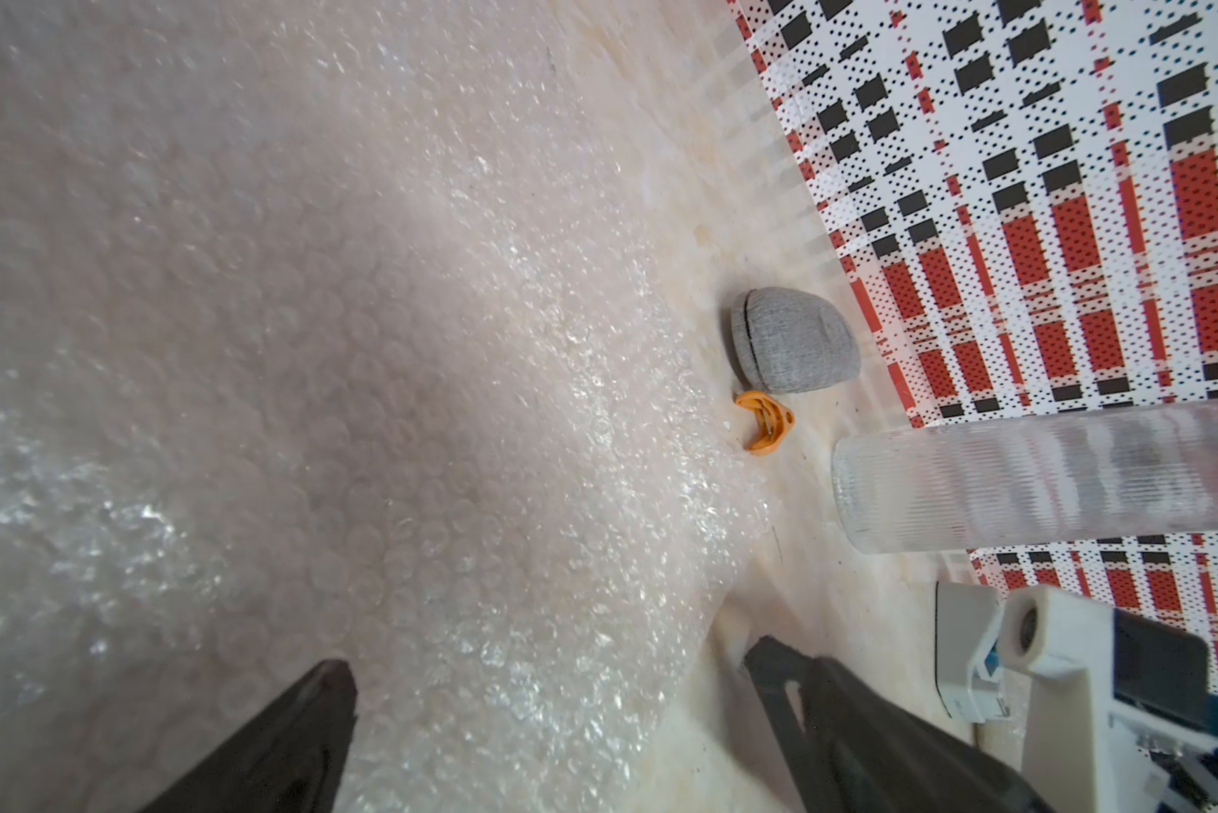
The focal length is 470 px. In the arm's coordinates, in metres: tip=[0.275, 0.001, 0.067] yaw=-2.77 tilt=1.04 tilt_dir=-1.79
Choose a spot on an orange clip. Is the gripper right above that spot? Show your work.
Orange clip: at (775, 417)
Spot straight below the gripper: (444, 658)
Offset right in the image ≈ 0.201 m
Offset up in the image ≈ 0.111 m
Image right, in the arm's axes = (cos(yaw), sin(yaw)) = (cos(-2.77), sin(-2.77)) = (-0.932, -0.363)
Image up, in the arm's axes = (-sin(yaw), cos(yaw)) = (0.363, -0.932)
Move = offset right × image right + offset up × image up = 0.201 × (-0.932, -0.363) + 0.111 × (0.363, -0.932) = (-0.147, -0.176) m
Target = tip + move = (0.275, 0.001) + (-0.147, -0.176) = (0.128, -0.175) m
Length of the move = √((-0.147)² + (-0.176)²) = 0.229 m
Lined up (within 0.02 m)? 0.229 ≥ 0.02, so no
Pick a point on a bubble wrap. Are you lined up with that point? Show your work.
Bubble wrap: at (302, 405)
Spot straight below the gripper: (444, 658)
Offset right in the image ≈ -0.047 m
Offset up in the image ≈ 0.059 m
Image right, in the arm's axes = (cos(yaw), sin(yaw)) = (cos(-2.77), sin(-2.77)) = (-0.932, -0.363)
Image up, in the arm's axes = (-sin(yaw), cos(yaw)) = (0.363, -0.932)
Move = offset right × image right + offset up × image up = -0.047 × (-0.932, -0.363) + 0.059 × (0.363, -0.932) = (0.065, -0.038) m
Target = tip + move = (0.275, 0.001) + (0.065, -0.038) = (0.340, -0.037) m
Length of the move = √(0.065² + (-0.038)²) = 0.075 m
Lined up (within 0.02 m)? 0.075 ≥ 0.02, so no
